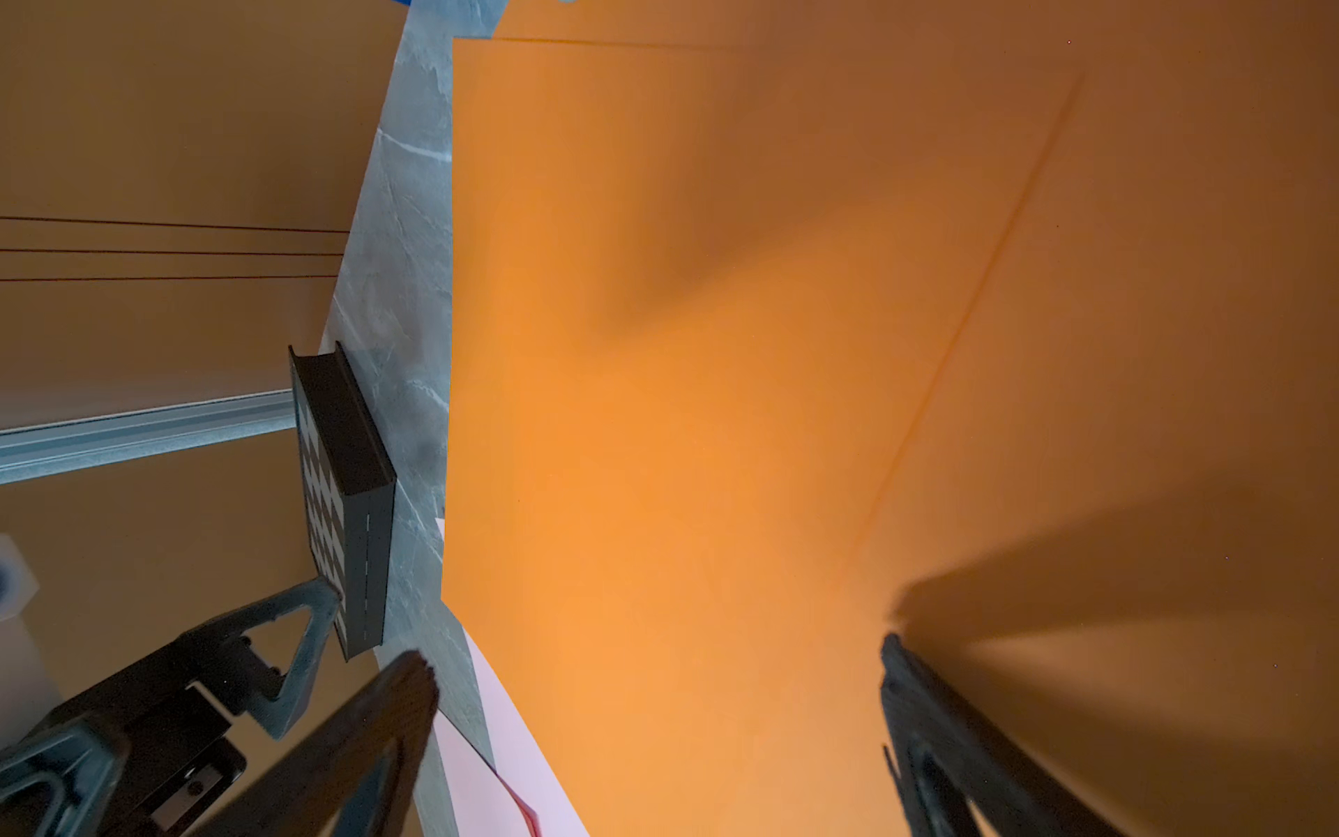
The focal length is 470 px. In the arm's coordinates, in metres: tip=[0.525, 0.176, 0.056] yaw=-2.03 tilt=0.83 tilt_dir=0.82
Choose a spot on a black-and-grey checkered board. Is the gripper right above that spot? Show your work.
Black-and-grey checkered board: at (318, 460)
Going straight down, the gripper lands at: (772, 588)
Error right in the image ≈ -0.427 m
Error up in the image ≈ -0.073 m (as if seen from straight overhead; perspective puts the point's pixel above the landing spot)
Image right, in the arm's axes = (cos(yaw), sin(yaw)) = (cos(-2.03), sin(-2.03)) = (-0.443, -0.896)
Image up, in the arm's axes = (-sin(yaw), cos(yaw)) = (0.896, -0.443)
Move = error right × image right + error up × image up = -0.427 × (-0.443, -0.896) + (-0.073) × (0.896, -0.443) = (0.124, 0.415) m
New position = tip + move = (0.525, 0.176) + (0.124, 0.415) = (0.649, 0.591) m
Distance to move = √(0.124² + 0.415²) = 0.433 m
Lined up (within 0.02 m)? 0.433 ≥ 0.02, so no
